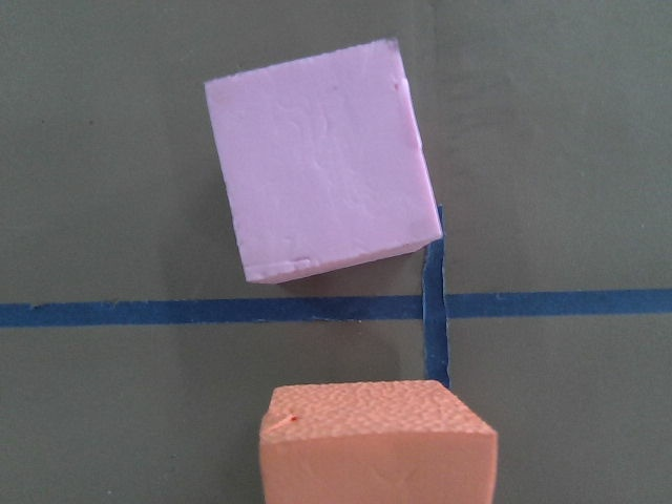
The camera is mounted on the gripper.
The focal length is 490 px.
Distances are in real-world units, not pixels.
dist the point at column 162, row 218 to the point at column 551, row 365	17.3cm
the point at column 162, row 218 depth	20.7cm
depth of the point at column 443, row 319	20.2cm
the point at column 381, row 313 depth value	20.3cm
